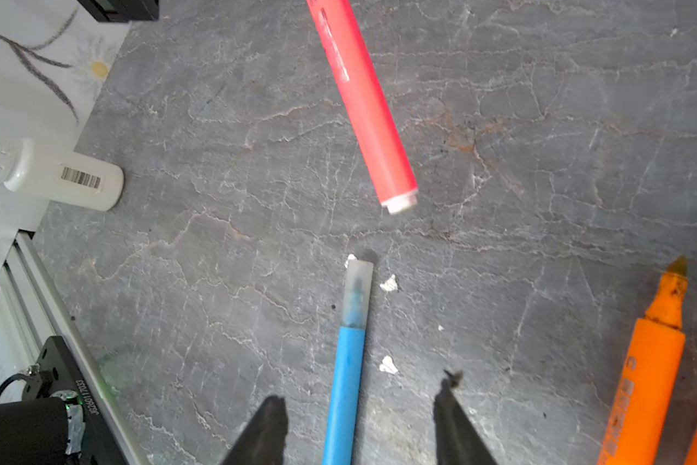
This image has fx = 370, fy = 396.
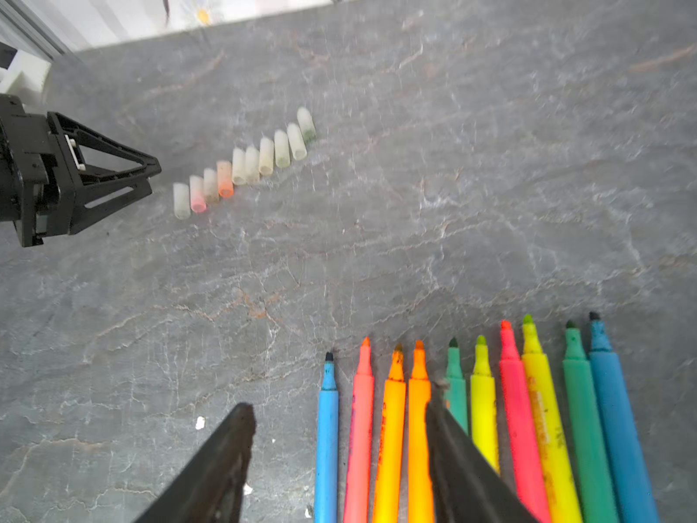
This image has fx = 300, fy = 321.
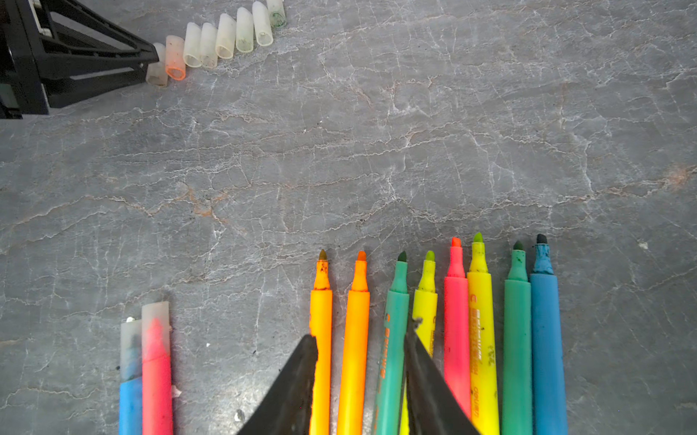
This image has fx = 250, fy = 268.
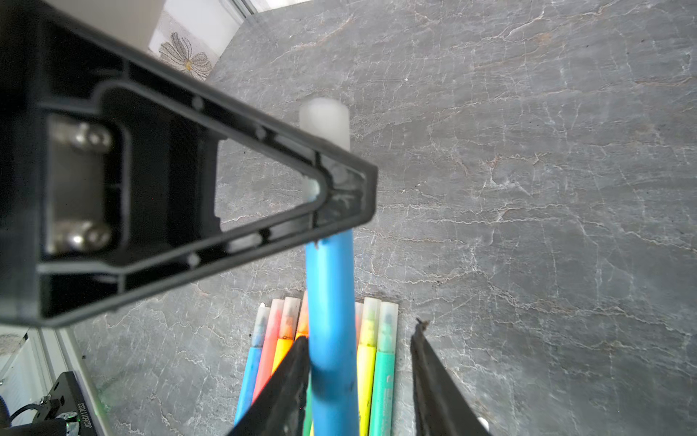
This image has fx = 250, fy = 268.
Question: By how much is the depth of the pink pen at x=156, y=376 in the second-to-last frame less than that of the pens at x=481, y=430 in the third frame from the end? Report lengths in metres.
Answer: 0.026

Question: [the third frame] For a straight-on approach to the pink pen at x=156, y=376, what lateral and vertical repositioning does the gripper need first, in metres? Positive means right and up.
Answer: (-0.131, -0.078)

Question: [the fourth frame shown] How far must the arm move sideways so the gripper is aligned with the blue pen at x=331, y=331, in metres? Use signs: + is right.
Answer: -0.008

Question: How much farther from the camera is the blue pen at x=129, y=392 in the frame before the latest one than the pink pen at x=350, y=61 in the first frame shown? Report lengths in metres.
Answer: 0.023

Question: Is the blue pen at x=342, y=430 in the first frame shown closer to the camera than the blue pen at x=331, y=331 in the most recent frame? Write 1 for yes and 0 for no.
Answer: 0

